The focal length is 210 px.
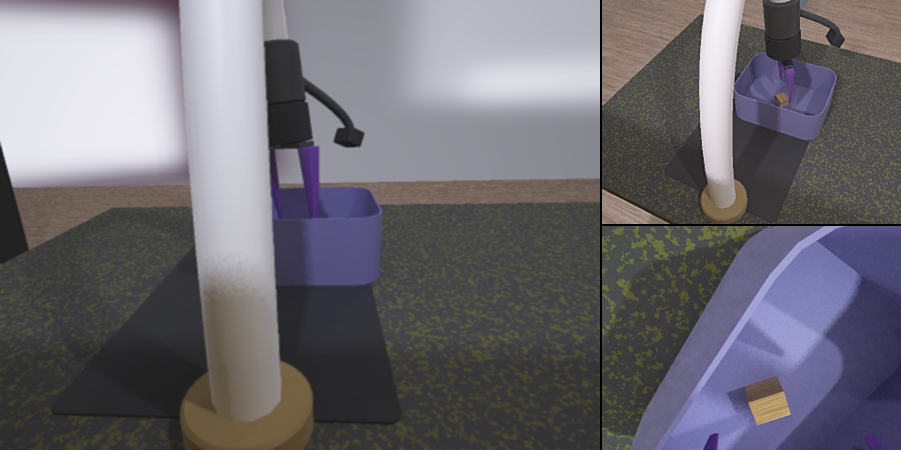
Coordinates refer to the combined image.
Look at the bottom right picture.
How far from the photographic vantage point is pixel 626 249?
122 mm

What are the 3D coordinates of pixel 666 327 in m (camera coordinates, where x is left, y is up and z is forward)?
(0.060, 0.007, 0.147)

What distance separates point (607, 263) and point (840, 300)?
154 millimetres

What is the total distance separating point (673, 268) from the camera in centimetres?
13.1

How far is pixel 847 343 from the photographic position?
171 mm

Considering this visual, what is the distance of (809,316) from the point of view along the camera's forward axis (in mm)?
155

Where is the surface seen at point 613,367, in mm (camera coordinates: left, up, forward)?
(103, -22, 153)

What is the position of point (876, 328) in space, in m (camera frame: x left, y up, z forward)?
(-0.094, 0.008, 0.169)

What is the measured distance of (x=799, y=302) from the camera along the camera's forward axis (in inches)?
5.89

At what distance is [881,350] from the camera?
17.9 cm

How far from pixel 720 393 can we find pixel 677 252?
0.109 m

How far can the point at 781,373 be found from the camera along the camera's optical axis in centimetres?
17.4

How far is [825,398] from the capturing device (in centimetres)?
19.3

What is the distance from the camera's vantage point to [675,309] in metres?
0.142
